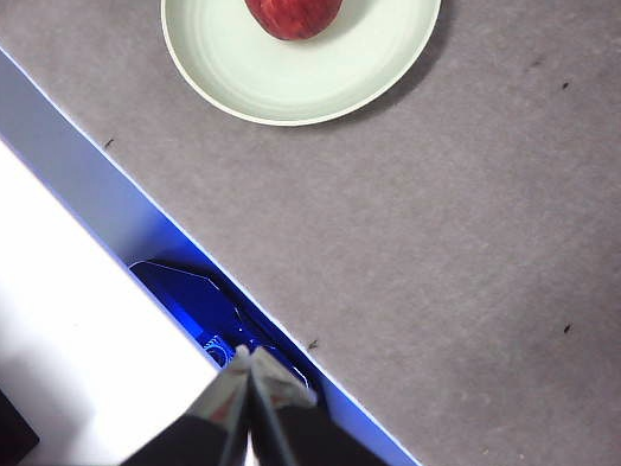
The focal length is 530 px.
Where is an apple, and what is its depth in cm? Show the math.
Location: (292, 2)
Endpoints: (250, 10), (338, 10)
Apparent span = 338 - 250 = 88 px
Real span ≈ 6.1 cm
Depth = focal length * real span / apparent span = 530 * 6.1 / 88 = 36.7 cm
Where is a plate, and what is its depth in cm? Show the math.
Location: (255, 70)
Endpoints: (171, 52), (420, 52)
Apparent span = 420 - 171 = 249 px
Real span ≈ 17.9 cm
Depth = focal length * real span / apparent span = 530 * 17.9 / 249 = 38.1 cm
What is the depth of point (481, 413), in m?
0.348
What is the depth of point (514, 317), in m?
0.354
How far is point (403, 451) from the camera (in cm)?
36.0
